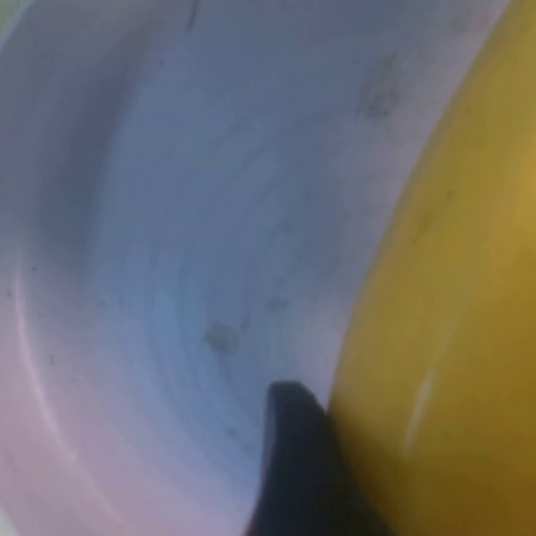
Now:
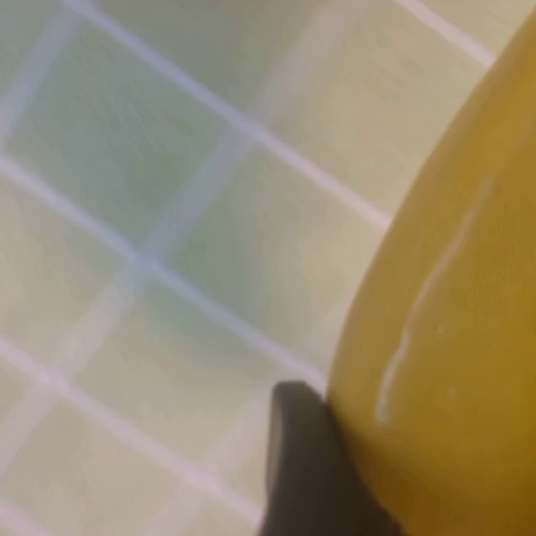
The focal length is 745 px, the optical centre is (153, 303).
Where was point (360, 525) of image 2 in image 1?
on the gripper
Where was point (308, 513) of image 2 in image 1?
on the gripper
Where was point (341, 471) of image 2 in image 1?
on the gripper
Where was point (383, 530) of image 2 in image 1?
on the gripper
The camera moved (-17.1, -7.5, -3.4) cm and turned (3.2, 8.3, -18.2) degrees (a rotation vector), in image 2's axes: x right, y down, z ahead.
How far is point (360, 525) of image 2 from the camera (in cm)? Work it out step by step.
Match in image 1: it moves with the camera, so can't triangulate
Depth by eye ≈ 7.5 cm
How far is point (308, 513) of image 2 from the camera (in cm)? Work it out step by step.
Match in image 1: it moves with the camera, so can't triangulate
Depth by eye ≈ 7.8 cm
